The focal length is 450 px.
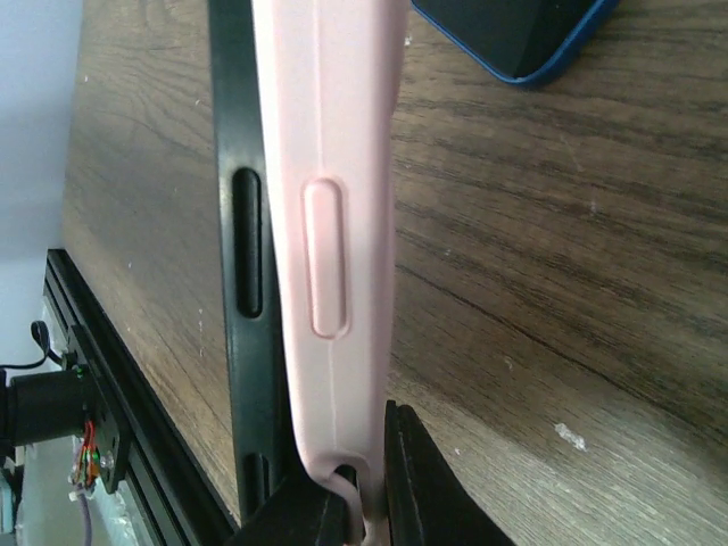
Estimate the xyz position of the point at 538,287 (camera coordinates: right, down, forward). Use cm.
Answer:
(5.1, 0.4, 12.8)

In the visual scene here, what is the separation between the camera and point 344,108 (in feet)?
0.128

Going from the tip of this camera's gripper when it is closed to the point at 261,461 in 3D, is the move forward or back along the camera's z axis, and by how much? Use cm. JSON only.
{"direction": "back", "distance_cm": 3.1}

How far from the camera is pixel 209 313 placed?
27.3 cm

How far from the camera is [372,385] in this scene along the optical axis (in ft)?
0.175

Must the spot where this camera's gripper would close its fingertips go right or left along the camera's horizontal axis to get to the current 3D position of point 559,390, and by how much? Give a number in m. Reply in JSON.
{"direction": "right", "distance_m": 0.054}

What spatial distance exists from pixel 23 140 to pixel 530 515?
69.5 centimetres

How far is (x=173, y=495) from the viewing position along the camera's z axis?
0.304 metres

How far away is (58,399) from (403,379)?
0.381 meters

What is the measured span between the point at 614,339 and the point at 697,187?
41 millimetres

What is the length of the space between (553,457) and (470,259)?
6.3 centimetres

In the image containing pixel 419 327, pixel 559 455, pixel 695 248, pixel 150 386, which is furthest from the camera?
pixel 150 386

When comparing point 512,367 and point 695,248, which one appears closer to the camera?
point 695,248

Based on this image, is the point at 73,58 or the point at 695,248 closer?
the point at 695,248

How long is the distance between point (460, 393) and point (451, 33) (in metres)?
0.118

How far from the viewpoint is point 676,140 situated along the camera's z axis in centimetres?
10.5

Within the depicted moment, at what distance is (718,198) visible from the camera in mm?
99

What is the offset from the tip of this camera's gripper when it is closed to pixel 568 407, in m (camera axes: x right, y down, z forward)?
(0.055, 0.003, 0.027)

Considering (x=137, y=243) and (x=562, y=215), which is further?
(x=137, y=243)

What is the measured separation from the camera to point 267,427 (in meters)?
0.061

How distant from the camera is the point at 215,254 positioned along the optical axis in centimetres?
26.7

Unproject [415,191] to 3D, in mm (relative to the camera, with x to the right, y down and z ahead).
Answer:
(20, -29, 161)

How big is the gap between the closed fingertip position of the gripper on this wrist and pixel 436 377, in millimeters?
63

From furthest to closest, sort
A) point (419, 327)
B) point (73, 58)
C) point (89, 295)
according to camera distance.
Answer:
point (73, 58), point (89, 295), point (419, 327)

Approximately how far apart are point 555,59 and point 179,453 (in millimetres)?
328

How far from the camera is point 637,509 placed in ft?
0.360

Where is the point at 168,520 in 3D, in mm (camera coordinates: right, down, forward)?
(-135, 174, 308)
